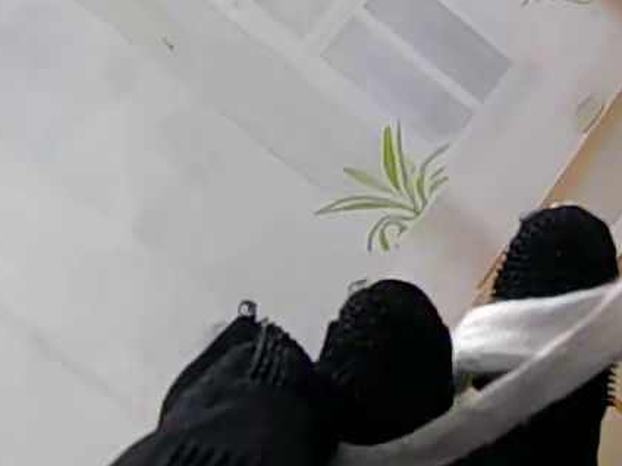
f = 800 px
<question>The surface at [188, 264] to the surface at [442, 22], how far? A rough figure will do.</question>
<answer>Roughly 207 mm.</answer>
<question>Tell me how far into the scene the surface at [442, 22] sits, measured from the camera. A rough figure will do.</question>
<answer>I'd estimate 484 mm.</answer>
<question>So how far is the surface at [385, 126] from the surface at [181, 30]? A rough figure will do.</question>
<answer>Around 127 mm.</answer>
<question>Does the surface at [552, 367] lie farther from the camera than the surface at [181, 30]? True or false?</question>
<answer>false</answer>
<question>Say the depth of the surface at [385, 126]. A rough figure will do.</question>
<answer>472 mm from the camera.</answer>
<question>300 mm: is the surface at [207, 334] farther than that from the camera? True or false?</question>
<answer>true</answer>
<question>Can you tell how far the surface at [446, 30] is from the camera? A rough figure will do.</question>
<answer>Close to 483 mm.</answer>
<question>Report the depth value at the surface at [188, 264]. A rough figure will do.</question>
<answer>I'd estimate 461 mm.</answer>
